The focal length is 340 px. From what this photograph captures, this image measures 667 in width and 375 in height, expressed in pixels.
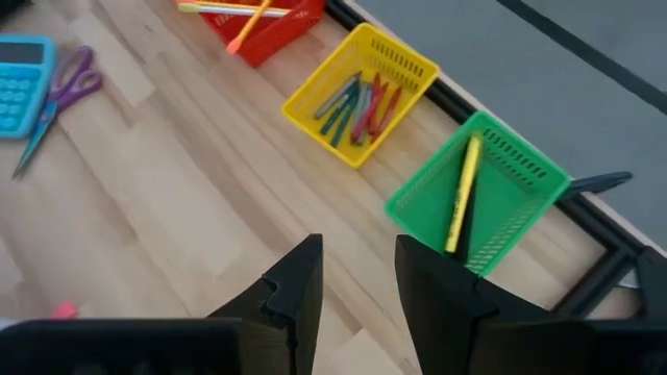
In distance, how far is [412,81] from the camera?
0.41 metres

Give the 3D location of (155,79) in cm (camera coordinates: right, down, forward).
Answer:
(-25.0, -15.7, 48.2)

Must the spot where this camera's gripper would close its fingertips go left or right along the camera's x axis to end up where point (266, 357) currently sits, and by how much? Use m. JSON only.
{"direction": "left", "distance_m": 0.019}

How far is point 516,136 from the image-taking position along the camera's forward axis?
0.35 m

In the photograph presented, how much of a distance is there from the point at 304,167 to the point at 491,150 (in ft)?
0.71

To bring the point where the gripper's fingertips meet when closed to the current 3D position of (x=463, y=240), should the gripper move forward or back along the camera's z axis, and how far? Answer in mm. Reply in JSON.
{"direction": "forward", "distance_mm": 248}

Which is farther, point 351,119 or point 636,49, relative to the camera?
point 636,49

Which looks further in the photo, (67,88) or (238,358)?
(67,88)

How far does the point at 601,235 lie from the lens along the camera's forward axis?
0.35 m

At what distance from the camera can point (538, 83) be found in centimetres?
131.9

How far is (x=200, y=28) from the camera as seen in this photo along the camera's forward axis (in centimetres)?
50.0

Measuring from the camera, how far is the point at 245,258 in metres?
0.39

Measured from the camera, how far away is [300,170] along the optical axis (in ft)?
1.38

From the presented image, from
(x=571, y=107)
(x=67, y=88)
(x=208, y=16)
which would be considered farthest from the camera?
(x=571, y=107)

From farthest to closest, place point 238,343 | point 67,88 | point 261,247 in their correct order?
point 67,88, point 261,247, point 238,343

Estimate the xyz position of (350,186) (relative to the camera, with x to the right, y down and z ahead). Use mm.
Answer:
(24, -2, 407)

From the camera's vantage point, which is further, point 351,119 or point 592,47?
point 592,47

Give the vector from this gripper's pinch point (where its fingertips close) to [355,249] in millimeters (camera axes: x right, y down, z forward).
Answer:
(18, 50, 275)

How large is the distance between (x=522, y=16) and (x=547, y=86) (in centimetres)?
35.6

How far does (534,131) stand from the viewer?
4.157 ft

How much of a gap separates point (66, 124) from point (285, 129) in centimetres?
31.9

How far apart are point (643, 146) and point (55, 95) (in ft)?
5.58

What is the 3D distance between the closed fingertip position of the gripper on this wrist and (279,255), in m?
0.30

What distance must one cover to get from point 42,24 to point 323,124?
49.6 centimetres

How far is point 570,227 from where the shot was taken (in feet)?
1.21

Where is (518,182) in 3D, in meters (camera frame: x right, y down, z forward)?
(0.211, -0.007, 0.378)

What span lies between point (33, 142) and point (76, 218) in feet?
0.45
